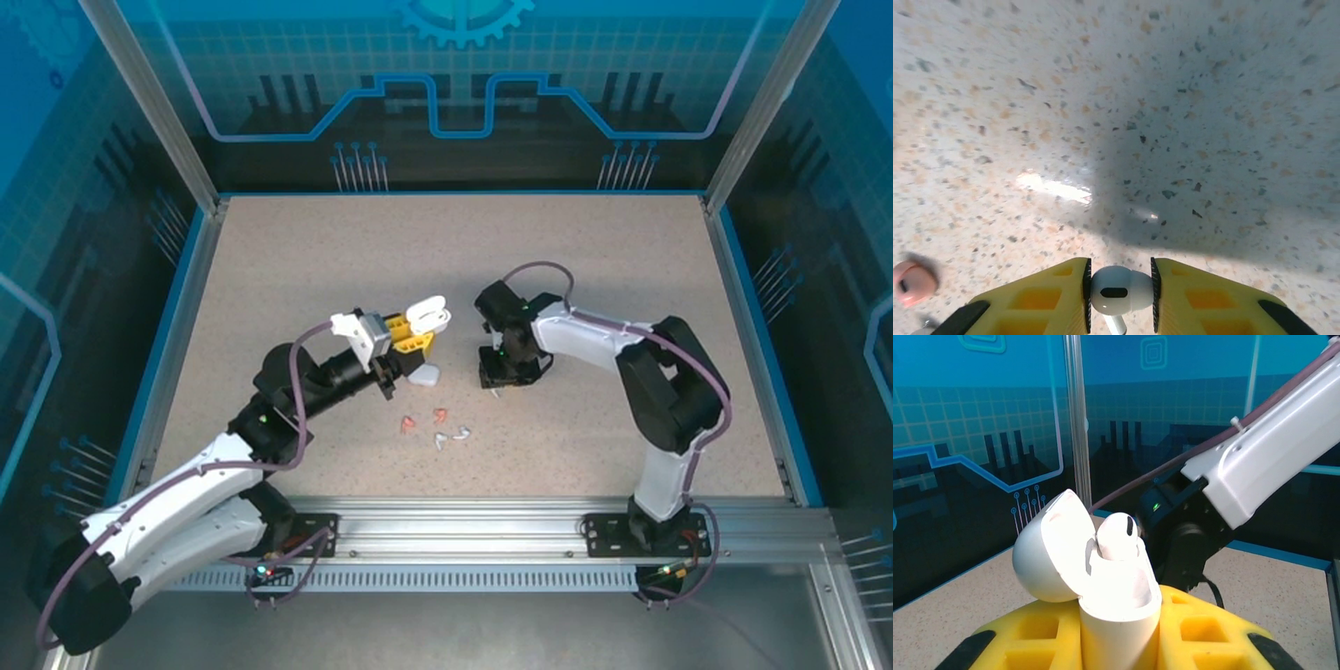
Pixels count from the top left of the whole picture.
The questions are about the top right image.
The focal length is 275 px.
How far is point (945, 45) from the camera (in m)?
0.091
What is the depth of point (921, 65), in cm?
9.6
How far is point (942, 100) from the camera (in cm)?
10.0
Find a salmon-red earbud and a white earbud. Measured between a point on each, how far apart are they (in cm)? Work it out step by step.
Salmon-red earbud: at (913, 283), depth ≈ 13.0 cm
White earbud: at (1117, 291), depth ≈ 8.5 cm
Offset in the image plane ≈ 10.0 cm
Depth offset = 13.0 - 8.5 = 4.5 cm
Straight-line distance = sqrt(offset in the image plane^2 + depth offset^2) = sqrt(10.0^2 + 4.5^2) = 11.0 cm
